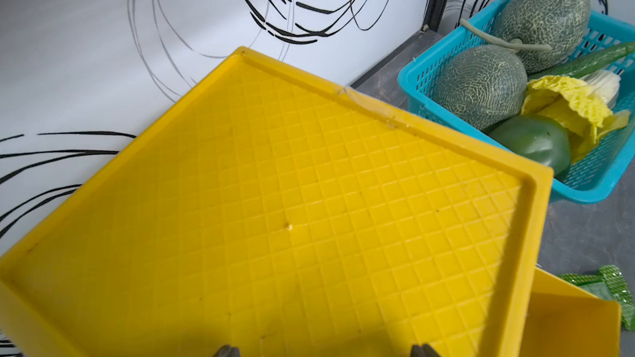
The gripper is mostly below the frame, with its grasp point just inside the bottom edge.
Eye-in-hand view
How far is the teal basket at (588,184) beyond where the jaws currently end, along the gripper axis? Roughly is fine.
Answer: Estimated 20 centimeters.
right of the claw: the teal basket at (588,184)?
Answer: Yep
